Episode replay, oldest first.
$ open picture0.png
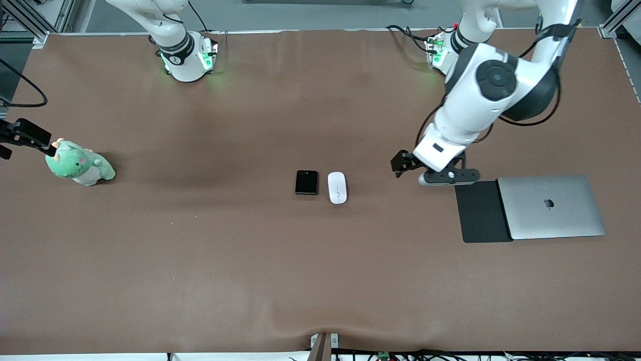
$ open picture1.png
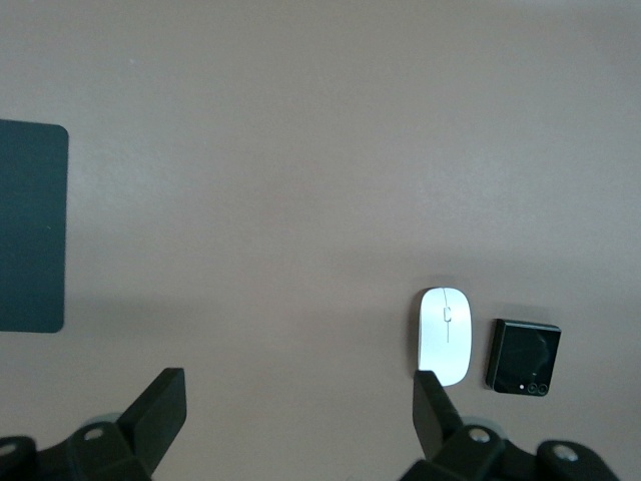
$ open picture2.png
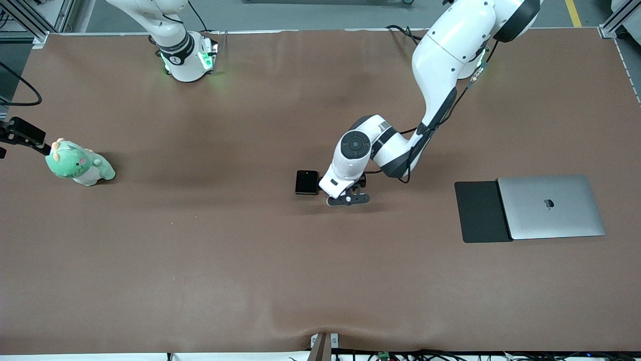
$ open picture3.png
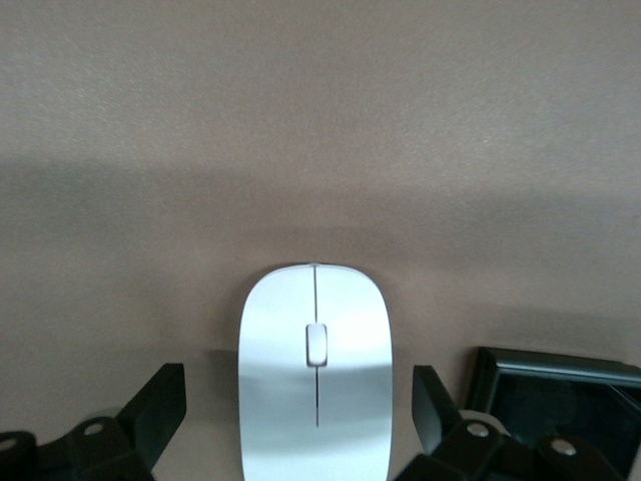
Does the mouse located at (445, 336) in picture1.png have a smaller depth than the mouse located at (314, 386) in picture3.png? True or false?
False.
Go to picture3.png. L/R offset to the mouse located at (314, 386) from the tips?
Right 0.3 inches.
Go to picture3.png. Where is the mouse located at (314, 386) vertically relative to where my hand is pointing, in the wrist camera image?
Up 0.6 inches.
